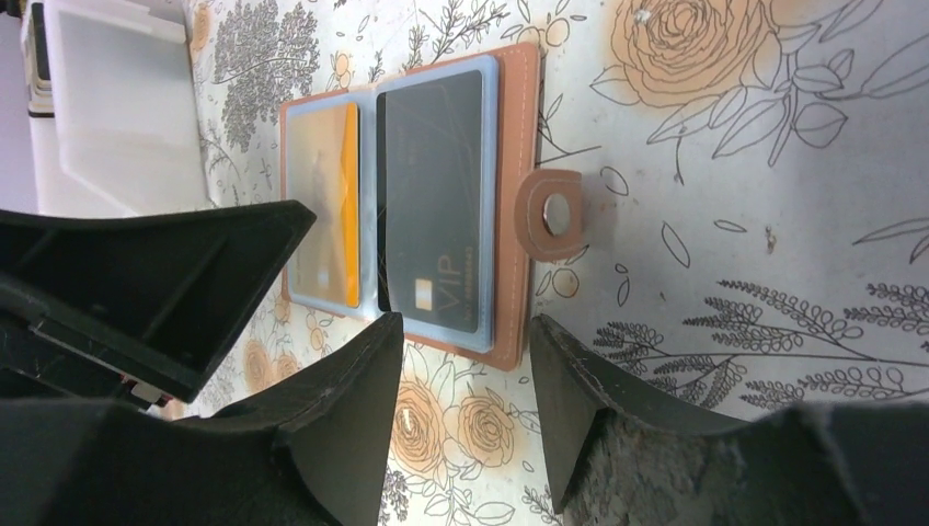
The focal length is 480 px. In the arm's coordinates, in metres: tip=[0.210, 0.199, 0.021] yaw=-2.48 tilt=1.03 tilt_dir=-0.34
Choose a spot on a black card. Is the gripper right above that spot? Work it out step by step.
Black card: at (431, 110)
Where the gripper would land: (489, 321)
Offset right in the image ≈ -0.022 m
Offset up in the image ≈ 0.073 m
Image right, in the arm's axes = (cos(yaw), sin(yaw)) = (cos(-2.48), sin(-2.48)) = (-0.789, -0.614)
Image up, in the arm's axes = (-sin(yaw), cos(yaw)) = (0.614, -0.789)
Move = offset right × image right + offset up × image up = -0.022 × (-0.789, -0.614) + 0.073 × (0.614, -0.789) = (0.062, -0.044) m
Target = tip + move = (0.210, 0.199) + (0.062, -0.044) = (0.272, 0.155) m
Distance to move = √(0.062² + (-0.044)²) = 0.076 m
Lined up (within 0.02 m)? 0.076 ≥ 0.02, so no
